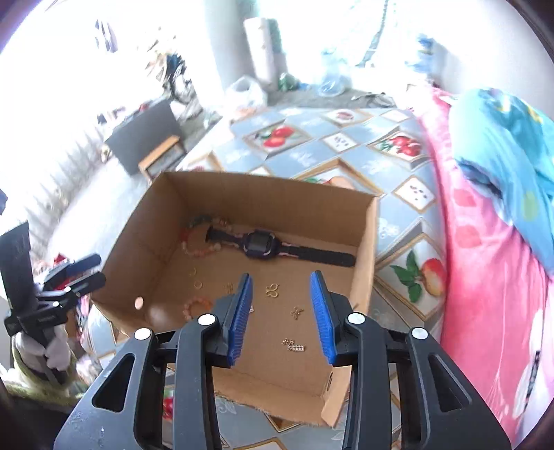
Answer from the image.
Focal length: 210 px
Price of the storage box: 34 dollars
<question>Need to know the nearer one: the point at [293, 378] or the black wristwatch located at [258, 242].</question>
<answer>point at [293, 378]</answer>
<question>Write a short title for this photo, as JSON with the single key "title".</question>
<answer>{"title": "Gripper Over a Box of Accessories"}</answer>
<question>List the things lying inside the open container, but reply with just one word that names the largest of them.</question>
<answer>Watch</answer>
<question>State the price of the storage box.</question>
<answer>34 dollars</answer>
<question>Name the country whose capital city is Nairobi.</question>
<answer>Nairobi is the capital city of Kenya.</answer>
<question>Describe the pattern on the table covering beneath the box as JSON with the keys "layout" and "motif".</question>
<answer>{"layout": "tiles", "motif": "fruit"}</answer>
